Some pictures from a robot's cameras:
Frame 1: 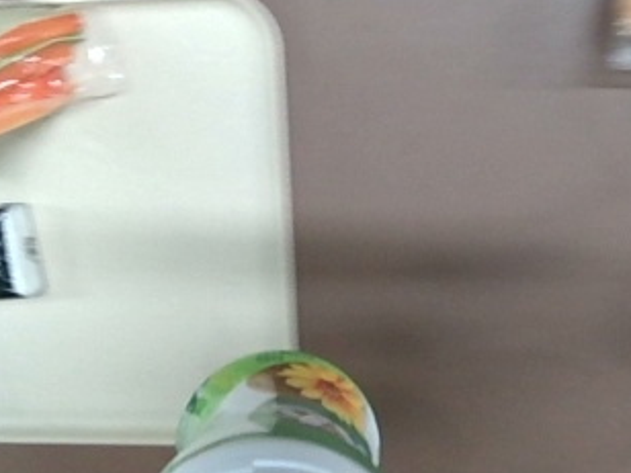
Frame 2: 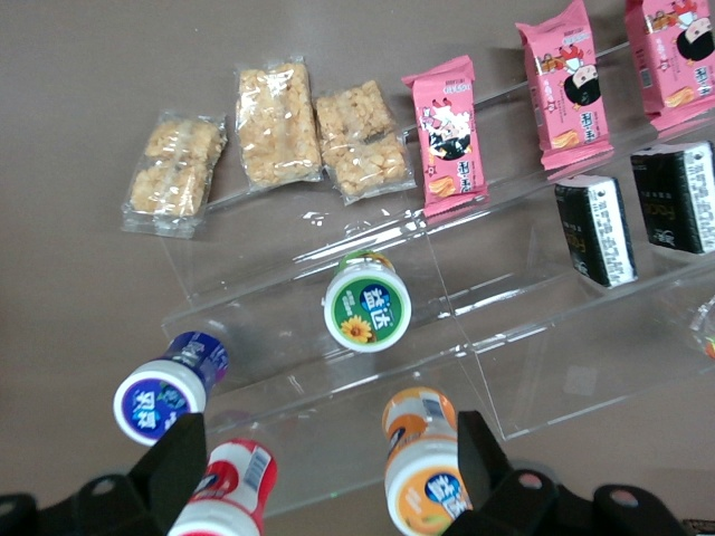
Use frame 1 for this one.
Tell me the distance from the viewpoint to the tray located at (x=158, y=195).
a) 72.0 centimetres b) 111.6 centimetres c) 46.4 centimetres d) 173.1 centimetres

c

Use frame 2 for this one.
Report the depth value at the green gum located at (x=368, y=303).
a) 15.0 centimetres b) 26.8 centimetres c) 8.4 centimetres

b

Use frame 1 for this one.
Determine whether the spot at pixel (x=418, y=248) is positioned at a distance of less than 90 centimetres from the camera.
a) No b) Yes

b

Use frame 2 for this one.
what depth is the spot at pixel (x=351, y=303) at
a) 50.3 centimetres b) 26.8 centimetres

b

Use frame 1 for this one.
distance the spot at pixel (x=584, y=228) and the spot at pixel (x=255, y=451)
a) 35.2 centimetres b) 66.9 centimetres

a

